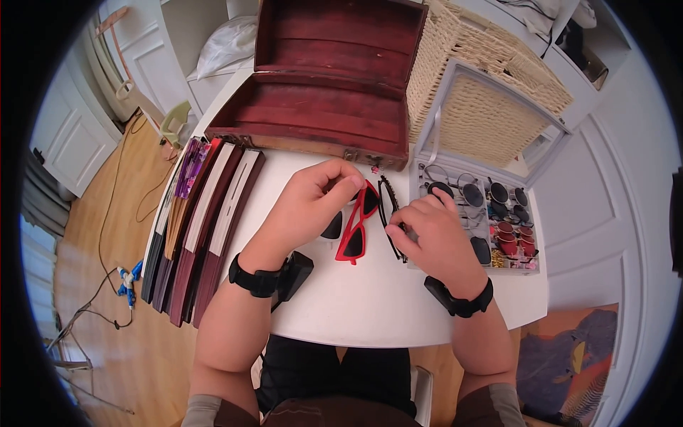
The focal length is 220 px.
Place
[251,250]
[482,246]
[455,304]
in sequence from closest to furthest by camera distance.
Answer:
1. [251,250]
2. [455,304]
3. [482,246]

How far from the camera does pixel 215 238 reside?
0.994 feet

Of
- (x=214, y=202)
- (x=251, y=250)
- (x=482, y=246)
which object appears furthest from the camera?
(x=482, y=246)

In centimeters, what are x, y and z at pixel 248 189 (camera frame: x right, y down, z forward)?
(-18.4, -5.6, 34.2)

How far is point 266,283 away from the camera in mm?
229

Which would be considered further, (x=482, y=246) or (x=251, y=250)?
(x=482, y=246)

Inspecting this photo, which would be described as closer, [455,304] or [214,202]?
[455,304]

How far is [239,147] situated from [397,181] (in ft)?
0.97

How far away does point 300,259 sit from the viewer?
0.921 feet

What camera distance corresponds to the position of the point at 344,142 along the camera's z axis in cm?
32.3

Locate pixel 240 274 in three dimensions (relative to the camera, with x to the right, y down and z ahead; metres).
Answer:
(-0.128, 0.059, 0.216)

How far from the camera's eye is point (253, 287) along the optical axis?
0.727 feet

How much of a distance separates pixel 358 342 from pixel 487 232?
0.984 feet

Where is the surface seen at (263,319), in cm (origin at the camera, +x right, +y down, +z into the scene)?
(-11.8, 12.6, 24.5)

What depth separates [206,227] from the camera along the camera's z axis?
29.2 centimetres

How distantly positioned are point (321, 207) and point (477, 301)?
0.749 feet

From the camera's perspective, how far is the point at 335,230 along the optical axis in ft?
1.13

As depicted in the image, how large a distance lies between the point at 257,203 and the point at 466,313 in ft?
1.21

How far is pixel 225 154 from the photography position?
31.0 centimetres

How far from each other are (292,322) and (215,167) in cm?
27.9

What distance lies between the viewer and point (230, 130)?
1.043ft

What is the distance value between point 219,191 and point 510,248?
0.54 m

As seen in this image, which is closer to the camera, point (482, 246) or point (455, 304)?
point (455, 304)
